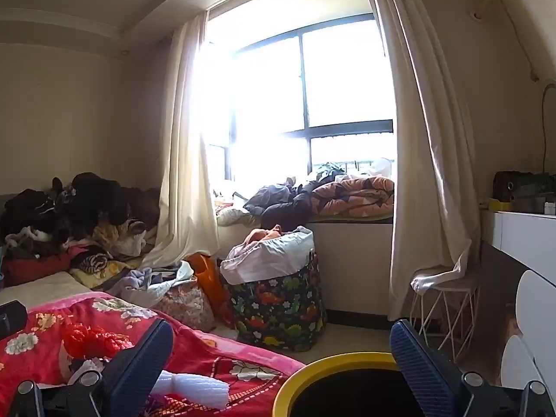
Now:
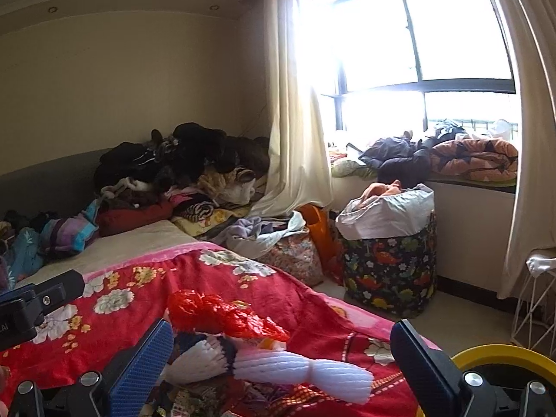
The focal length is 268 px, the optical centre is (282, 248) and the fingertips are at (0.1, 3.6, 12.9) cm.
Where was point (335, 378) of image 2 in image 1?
[193, 387]
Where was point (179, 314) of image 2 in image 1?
[71, 343]
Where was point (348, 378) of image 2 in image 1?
[204, 386]
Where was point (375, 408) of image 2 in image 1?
[239, 414]
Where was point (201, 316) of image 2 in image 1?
[87, 342]
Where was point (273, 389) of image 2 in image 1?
[149, 401]
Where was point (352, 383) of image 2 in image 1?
[208, 390]
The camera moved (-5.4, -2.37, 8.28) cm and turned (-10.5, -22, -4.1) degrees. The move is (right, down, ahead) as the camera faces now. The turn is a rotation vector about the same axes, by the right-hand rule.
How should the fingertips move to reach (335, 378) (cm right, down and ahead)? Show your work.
Same point in image 1: (193, 387)
Lens distortion: too large to triangulate
Depth ≈ 24.9 cm
Right of the camera ≈ 5.4 cm
Down from the camera ≈ 13.5 cm
Offset = (right, down, depth) − fingertips = (5.4, 13.5, 24.9) − (0.1, 3.6, 12.9) = (5.3, 9.9, 12.0) cm
If I closed now, would that point be between the fingertips? no
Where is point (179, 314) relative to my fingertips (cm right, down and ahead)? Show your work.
Same point in image 1: (71, 343)
Lens distortion: too large to triangulate
Depth ≈ 29.0 cm
Right of the camera ≈ -12.1 cm
Down from the camera ≈ 7.8 cm
Offset = (right, down, depth) − fingertips = (-12.1, 7.8, 29.0) − (0.1, 3.6, 12.9) = (-12.2, 4.2, 16.1) cm
If I closed now, would that point be between the fingertips? no
